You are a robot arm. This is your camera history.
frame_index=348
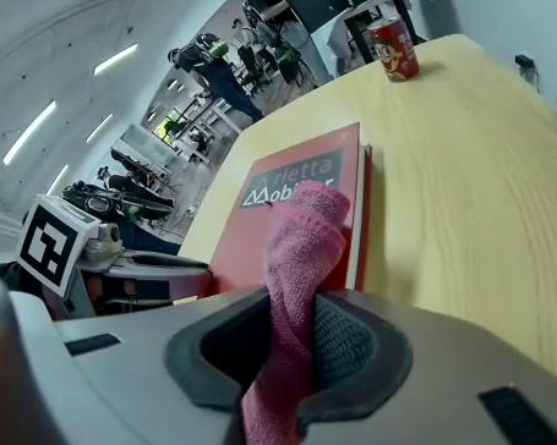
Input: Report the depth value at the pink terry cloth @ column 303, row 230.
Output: ~9.9 centimeters
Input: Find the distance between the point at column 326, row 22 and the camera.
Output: ~60.6 centimeters
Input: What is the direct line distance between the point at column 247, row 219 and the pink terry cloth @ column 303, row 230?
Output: ~12.5 centimeters
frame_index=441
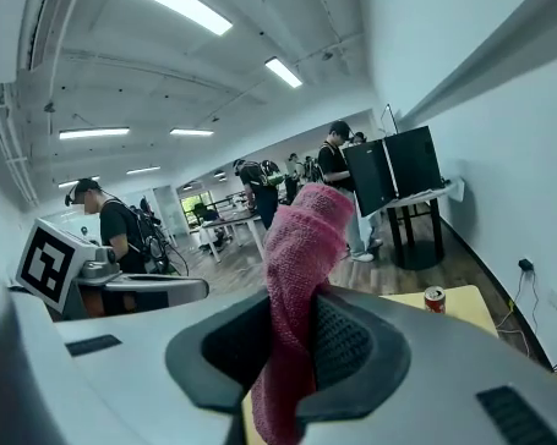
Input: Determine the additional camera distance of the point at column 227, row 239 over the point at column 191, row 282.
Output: ~449.7 centimeters
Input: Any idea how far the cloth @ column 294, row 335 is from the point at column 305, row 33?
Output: ~371.5 centimeters
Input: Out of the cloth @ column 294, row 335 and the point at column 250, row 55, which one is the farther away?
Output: The point at column 250, row 55
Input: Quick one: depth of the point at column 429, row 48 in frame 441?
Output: ~68.0 centimeters
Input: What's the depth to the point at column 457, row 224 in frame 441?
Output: ~148.6 centimeters
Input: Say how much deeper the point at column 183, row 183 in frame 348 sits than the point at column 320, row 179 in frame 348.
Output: ~370.2 centimeters
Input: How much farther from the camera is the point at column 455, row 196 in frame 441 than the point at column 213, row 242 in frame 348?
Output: 73.7 centimeters
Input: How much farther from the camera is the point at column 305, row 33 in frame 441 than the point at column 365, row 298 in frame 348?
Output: 196.6 centimeters
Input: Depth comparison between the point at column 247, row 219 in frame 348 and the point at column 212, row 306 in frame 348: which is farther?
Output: The point at column 247, row 219 in frame 348
